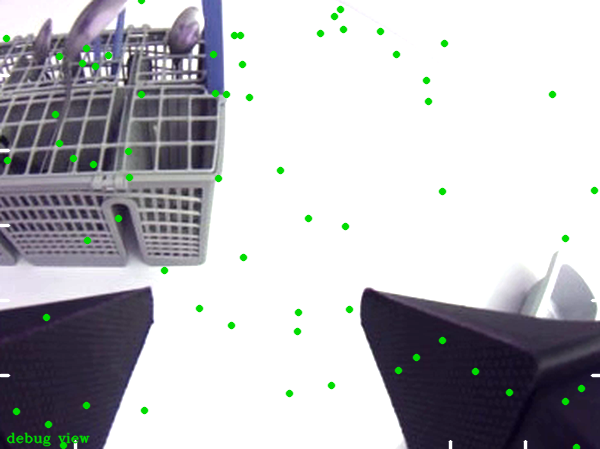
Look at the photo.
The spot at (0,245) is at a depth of 210 mm.
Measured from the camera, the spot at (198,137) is 201 mm away.
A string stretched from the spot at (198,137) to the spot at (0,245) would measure 176 mm.
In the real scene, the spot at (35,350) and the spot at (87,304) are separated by 24 mm, point to point.
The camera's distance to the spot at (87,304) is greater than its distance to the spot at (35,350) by 23 mm.
